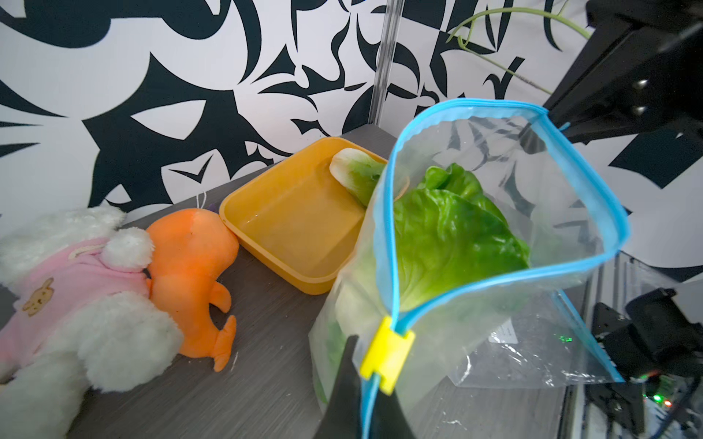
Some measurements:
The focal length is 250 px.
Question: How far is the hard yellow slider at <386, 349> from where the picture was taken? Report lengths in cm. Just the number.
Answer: 7.3

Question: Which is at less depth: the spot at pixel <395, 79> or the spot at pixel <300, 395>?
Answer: spot at pixel <300, 395>

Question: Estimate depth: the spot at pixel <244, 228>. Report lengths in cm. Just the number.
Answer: 46.6

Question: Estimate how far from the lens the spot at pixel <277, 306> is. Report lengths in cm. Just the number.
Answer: 39.2

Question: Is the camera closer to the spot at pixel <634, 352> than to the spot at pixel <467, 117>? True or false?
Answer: False

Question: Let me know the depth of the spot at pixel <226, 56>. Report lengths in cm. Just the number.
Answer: 44.9

